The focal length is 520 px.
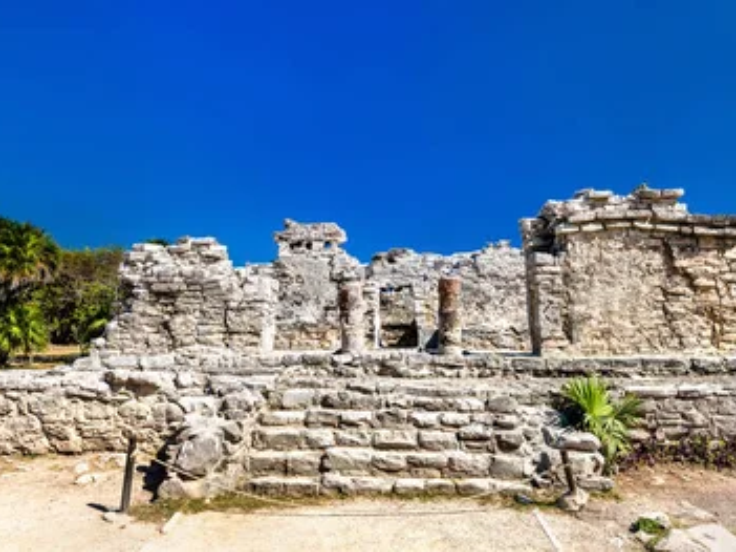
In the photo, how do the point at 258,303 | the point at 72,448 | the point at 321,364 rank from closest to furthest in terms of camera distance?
the point at 72,448 < the point at 321,364 < the point at 258,303

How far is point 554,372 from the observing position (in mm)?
8037

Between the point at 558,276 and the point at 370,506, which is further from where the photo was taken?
the point at 558,276

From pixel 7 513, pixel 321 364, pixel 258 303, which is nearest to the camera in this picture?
pixel 7 513

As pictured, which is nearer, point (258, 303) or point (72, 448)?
point (72, 448)

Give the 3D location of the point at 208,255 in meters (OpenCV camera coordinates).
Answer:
(-3.95, -0.51, 13.12)

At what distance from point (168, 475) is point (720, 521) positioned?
524 cm

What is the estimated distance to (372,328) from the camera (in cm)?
1686

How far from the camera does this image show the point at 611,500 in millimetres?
5234

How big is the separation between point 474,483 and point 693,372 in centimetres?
468

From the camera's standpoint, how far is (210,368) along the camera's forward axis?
858 cm

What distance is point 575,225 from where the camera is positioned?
365 inches

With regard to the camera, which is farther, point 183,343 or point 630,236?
point 183,343

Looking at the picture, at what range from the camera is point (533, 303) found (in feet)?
31.2

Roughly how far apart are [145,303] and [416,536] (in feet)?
29.2

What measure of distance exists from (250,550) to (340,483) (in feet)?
4.69

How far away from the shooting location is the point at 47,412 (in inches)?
271

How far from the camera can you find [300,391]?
266 inches

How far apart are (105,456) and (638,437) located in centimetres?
675

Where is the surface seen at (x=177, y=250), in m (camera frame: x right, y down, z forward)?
(-4.84, -0.63, 13.44)

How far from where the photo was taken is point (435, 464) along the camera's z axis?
562 centimetres

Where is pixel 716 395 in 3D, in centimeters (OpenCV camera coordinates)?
(451, 155, 669)

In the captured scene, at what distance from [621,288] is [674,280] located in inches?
36.7
